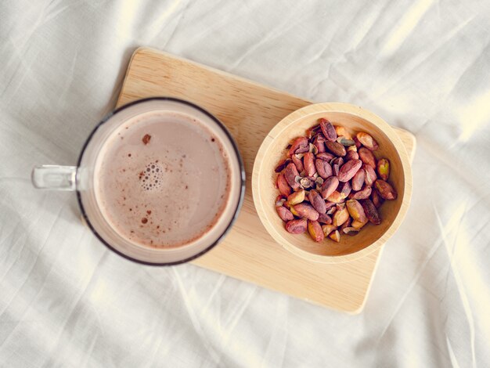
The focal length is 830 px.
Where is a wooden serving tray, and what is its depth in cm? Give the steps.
Location: (249, 135)
Edges: (145, 48), (345, 311)
Apparent size = sqrt((345 - 145)^2 + (311 - 48)^2) = 330 px
True size ≈ 19.3 cm
Depth = focal length * true size / apparent size = 830 * 19.3 / 330 = 48.5 cm
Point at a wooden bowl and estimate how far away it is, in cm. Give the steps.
Location: (354, 126)
Edges: (282, 120), (380, 245)
Apparent size = sqrt((380 - 282)^2 + (245 - 120)^2) = 159 px
True size ≈ 9.0 cm
Depth = focal length * true size / apparent size = 830 * 9.0 / 159 = 47.0 cm
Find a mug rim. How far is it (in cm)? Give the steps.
Location: (225, 134)
Edges: (77, 174), (244, 182)
Apparent size = sqrt((244 - 77)^2 + (182 - 174)^2) = 167 px
True size ≈ 9.3 cm
Depth = focal length * true size / apparent size = 830 * 9.3 / 167 = 46.2 cm
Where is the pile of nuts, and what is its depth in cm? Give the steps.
Location: (332, 182)
Edges: (286, 228), (374, 140)
Apparent size = sqrt((374 - 286)^2 + (228 - 140)^2) = 124 px
True size ≈ 7.2 cm
Depth = focal length * true size / apparent size = 830 * 7.2 / 124 = 48.2 cm
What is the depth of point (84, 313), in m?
0.522
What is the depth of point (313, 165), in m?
0.481
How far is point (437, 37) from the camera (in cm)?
51.3
